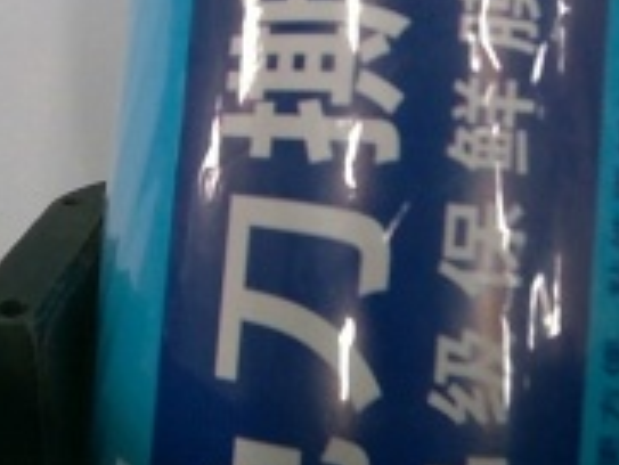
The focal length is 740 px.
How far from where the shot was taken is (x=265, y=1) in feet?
0.20

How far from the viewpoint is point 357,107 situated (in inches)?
2.30

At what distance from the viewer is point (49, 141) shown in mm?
113

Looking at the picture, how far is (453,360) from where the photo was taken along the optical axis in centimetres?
5.9

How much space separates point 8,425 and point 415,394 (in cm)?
3.9

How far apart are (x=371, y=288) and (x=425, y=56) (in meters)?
0.02

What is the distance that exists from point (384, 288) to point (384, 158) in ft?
0.03

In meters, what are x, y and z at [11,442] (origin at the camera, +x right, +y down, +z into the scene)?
(-0.029, 0.020, 0.072)

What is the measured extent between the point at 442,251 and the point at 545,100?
0.047 ft

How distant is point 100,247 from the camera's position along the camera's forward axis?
0.08 metres

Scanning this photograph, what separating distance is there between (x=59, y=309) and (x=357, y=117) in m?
0.04

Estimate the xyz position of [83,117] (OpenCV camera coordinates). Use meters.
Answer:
(-0.035, -0.018, 0.113)

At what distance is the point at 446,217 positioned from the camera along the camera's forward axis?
0.06 metres

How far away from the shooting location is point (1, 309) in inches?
2.79

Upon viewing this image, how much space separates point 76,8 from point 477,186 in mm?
80

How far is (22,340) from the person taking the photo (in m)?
0.07

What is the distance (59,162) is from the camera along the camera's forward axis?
0.11 metres

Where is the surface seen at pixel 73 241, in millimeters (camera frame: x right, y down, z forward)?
(-26, 1, 81)
